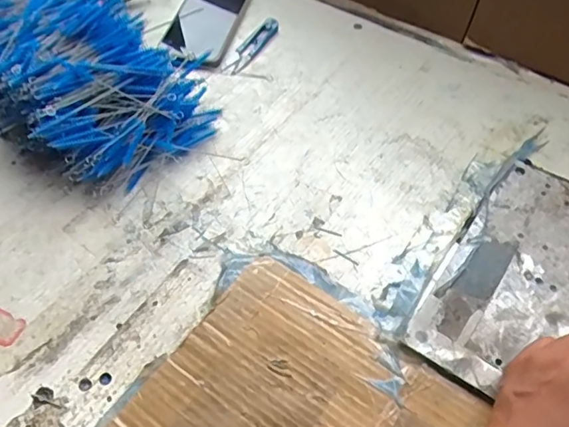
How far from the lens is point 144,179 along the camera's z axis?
1.606ft

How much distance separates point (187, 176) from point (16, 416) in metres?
0.24

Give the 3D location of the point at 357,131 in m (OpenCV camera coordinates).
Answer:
(0.076, -0.085, 0.539)

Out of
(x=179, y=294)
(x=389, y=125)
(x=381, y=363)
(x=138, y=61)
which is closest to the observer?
(x=381, y=363)

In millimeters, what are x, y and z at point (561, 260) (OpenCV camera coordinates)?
(227, 38, 429)

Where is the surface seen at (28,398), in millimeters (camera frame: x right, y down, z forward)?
(-181, 131, 370)

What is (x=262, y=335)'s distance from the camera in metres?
0.40

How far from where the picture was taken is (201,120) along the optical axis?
53.5 cm

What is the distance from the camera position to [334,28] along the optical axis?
25.73 inches

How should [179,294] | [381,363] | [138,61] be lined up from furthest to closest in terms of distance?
[138,61]
[179,294]
[381,363]

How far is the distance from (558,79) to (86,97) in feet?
1.66

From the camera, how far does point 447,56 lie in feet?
2.03

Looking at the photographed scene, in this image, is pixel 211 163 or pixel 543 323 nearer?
pixel 543 323

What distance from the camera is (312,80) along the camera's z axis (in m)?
0.59

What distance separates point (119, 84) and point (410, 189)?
28.9cm

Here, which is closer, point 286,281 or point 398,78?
point 286,281

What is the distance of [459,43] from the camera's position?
0.64 metres

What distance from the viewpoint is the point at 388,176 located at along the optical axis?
0.50 m

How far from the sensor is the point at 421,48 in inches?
24.82

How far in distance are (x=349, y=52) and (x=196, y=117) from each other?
21.2 centimetres

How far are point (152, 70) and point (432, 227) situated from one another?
0.30 metres

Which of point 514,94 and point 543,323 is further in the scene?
point 514,94

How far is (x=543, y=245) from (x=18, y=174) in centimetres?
47.9
